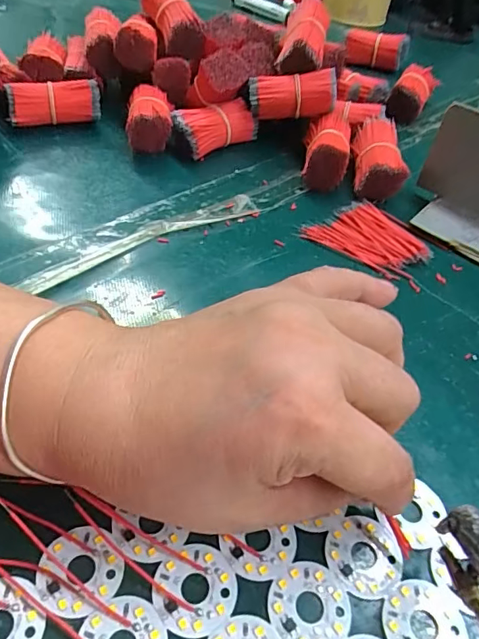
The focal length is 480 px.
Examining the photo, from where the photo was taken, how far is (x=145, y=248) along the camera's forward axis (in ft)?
1.056

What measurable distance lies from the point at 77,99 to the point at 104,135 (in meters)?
0.036

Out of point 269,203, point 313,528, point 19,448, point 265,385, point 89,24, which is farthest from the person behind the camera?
point 89,24

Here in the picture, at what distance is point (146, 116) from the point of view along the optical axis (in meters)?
0.386

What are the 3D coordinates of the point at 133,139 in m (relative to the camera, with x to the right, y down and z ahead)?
(-0.087, -0.146, 0.395)

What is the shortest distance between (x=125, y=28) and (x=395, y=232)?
303 millimetres

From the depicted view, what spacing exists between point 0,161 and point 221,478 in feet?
1.111

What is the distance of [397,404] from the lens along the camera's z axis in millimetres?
170

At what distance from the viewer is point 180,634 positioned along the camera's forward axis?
174 millimetres

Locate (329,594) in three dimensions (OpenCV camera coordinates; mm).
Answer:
(35, 106, 188)

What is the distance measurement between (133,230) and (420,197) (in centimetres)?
23.1

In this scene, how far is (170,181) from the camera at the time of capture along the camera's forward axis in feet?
1.264

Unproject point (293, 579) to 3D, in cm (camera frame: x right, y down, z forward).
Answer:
(2.1, 10.2, 19.0)

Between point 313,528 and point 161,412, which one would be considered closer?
point 161,412

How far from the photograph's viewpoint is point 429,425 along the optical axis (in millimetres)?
249

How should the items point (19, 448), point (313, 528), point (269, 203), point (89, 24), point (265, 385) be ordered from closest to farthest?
1. point (265, 385)
2. point (19, 448)
3. point (313, 528)
4. point (269, 203)
5. point (89, 24)

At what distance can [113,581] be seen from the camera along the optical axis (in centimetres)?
18.4

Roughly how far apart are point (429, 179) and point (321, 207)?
97 mm

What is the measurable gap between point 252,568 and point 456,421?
13.1 centimetres

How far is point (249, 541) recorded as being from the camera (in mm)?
198

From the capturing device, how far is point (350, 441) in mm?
149

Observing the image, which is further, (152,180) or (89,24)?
(89,24)

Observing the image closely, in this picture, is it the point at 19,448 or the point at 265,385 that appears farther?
the point at 19,448
